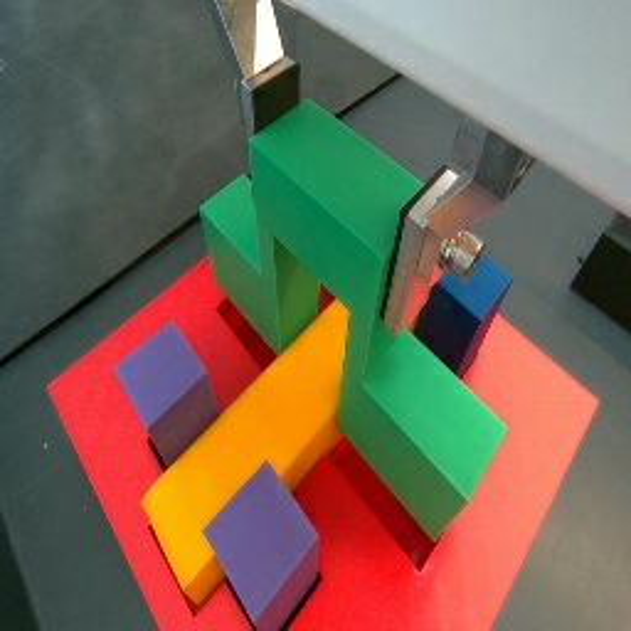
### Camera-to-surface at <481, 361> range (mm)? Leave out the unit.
234

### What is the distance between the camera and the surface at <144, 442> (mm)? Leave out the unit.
209

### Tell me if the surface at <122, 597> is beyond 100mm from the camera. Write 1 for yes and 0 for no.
1

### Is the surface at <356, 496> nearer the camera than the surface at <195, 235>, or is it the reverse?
surface at <356, 496>

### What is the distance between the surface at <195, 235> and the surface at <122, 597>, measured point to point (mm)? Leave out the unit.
227

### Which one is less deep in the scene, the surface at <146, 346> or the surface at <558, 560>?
surface at <146, 346>

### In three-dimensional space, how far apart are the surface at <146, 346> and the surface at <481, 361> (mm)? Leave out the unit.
189

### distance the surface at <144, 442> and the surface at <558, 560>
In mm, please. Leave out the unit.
249

